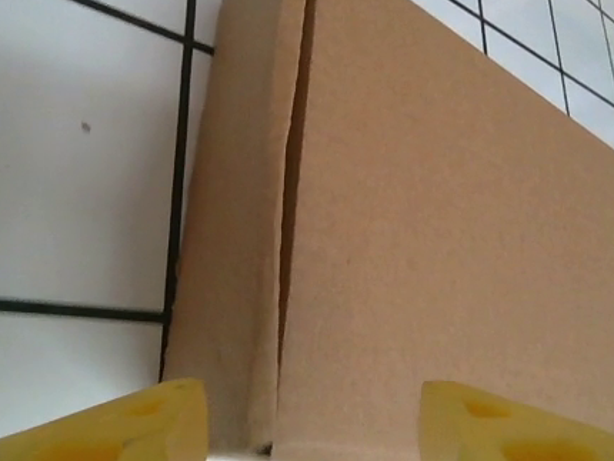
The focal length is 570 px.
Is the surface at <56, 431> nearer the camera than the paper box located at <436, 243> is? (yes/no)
yes
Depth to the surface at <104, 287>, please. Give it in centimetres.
16.7
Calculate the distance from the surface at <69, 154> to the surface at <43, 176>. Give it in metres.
0.010
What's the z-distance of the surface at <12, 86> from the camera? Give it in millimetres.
161
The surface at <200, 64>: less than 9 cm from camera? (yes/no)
no
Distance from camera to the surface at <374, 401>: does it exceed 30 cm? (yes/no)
no
